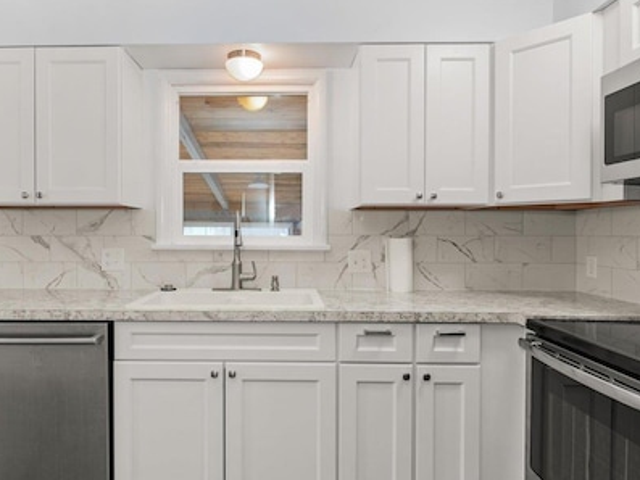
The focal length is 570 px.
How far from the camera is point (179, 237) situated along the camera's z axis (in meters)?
2.94

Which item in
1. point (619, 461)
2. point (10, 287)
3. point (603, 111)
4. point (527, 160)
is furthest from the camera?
point (10, 287)

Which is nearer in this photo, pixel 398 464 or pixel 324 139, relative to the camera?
pixel 398 464

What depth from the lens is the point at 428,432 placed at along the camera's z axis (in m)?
2.28

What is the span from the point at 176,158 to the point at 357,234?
1029 mm

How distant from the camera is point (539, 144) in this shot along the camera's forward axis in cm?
239

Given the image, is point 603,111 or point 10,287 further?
point 10,287

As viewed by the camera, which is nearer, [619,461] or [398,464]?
[619,461]

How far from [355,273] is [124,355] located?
1.24m

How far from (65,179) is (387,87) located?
1.53 metres

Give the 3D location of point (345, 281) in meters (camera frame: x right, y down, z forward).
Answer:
(0.13, 0.21, 2.96)

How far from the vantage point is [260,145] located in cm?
297

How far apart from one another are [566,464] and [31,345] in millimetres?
1953

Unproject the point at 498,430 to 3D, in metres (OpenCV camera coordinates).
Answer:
(0.70, 0.75, 2.30)

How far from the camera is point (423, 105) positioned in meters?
2.58

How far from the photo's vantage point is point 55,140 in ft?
8.21

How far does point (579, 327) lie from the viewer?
191 cm

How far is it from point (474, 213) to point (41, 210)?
2249 mm

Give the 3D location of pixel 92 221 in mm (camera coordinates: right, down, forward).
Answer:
(-1195, -98, 2886)

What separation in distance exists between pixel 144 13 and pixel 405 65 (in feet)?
3.98

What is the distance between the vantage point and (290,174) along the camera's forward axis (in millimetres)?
2984

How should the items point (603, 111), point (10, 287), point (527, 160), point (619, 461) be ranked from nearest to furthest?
point (619, 461), point (603, 111), point (527, 160), point (10, 287)

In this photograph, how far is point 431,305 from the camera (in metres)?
2.41
